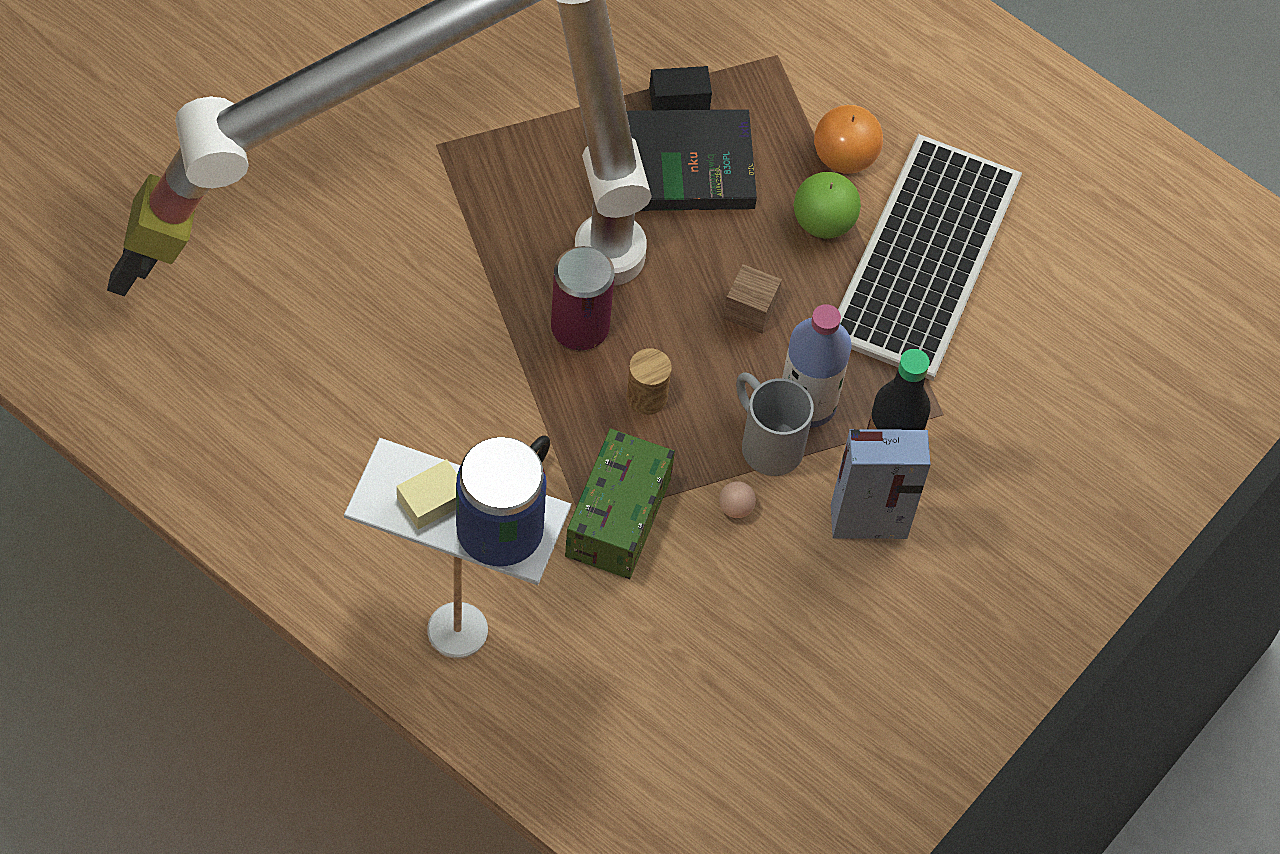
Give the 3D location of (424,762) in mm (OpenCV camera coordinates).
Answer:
(-296, 461, 3916)

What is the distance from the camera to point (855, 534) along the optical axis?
10.114 ft

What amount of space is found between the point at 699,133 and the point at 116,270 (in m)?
0.71

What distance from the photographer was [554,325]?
3166 millimetres

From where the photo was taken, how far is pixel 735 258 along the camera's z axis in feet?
10.68

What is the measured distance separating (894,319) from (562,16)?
610 mm

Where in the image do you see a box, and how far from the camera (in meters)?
[680,88], 3.316 meters

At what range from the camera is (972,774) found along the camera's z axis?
2.97m

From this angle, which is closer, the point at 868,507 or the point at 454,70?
the point at 868,507

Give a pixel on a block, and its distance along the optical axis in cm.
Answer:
(429, 494), 273.9 cm

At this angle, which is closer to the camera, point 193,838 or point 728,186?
point 728,186

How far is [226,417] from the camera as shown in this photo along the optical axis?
10.234ft

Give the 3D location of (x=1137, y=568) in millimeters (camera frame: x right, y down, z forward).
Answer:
(541, 154, 3094)

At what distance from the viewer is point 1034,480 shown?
3.14 meters

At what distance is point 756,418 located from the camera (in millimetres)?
3046

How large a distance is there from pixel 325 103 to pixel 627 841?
2.646 feet

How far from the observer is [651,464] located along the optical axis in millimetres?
3044

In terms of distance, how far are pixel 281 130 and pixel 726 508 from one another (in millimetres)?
644
